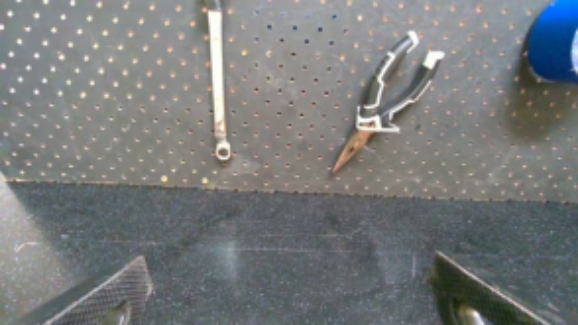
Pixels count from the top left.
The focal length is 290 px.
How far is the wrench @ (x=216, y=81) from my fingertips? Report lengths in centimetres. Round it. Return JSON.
{"value_cm": 26}
